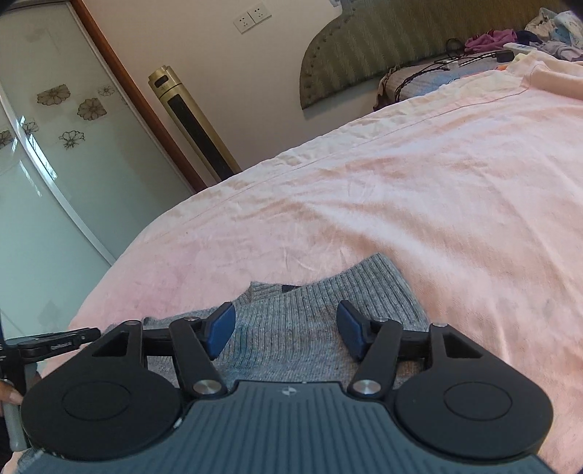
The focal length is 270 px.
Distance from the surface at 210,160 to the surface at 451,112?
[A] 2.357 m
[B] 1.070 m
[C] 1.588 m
[B]
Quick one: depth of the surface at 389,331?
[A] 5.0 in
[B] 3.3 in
[B]
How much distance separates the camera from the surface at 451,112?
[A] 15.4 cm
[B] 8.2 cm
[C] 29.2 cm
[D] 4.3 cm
[C]
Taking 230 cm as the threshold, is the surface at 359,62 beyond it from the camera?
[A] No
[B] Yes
[A]
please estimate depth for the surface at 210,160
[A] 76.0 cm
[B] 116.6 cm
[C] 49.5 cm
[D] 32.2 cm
[B]
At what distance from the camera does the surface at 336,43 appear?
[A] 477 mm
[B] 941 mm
[B]
